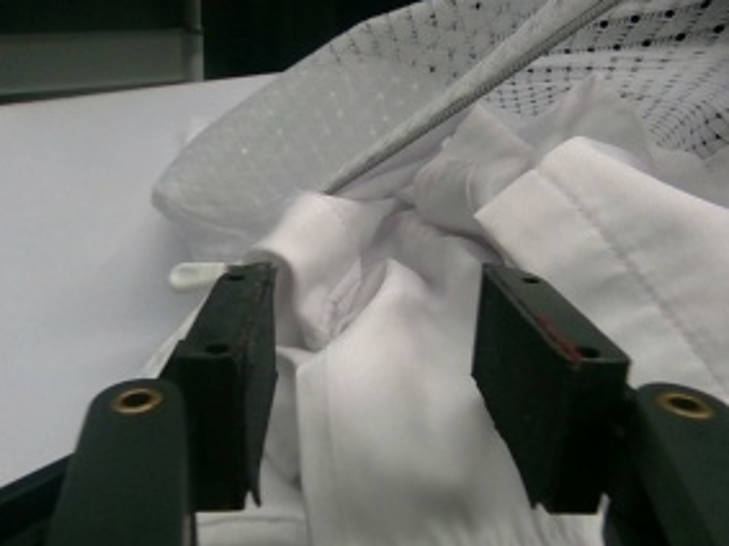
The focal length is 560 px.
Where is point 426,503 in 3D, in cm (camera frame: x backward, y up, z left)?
(-11.9, -4.9, -1.3)

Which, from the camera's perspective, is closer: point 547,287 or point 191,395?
point 191,395

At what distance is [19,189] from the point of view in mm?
277

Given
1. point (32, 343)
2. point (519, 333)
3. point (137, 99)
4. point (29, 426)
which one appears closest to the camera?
point (519, 333)

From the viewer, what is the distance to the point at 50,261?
23.5cm

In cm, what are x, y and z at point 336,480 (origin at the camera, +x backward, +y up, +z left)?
(-12.0, -4.5, 0.6)

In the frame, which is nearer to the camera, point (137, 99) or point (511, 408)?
point (511, 408)

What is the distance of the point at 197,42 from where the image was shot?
62.32 inches

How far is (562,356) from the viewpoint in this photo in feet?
0.247

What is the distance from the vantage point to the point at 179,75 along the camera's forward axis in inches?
65.33

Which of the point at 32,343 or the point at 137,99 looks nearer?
the point at 32,343

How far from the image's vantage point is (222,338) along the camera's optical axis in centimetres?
7.6

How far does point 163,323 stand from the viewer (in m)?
0.217

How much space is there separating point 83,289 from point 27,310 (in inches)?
0.91

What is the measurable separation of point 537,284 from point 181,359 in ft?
0.197

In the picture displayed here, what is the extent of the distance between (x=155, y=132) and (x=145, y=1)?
1401mm

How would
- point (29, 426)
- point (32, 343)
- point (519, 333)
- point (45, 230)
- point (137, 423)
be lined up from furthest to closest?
point (45, 230)
point (32, 343)
point (29, 426)
point (519, 333)
point (137, 423)

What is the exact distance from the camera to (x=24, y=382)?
182 mm

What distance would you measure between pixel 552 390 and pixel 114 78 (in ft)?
5.711

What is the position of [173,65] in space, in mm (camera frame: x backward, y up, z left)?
(-1633, 616, 568)

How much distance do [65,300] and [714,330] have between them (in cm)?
21.6

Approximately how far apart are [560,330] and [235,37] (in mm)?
1795

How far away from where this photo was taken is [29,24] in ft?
4.480
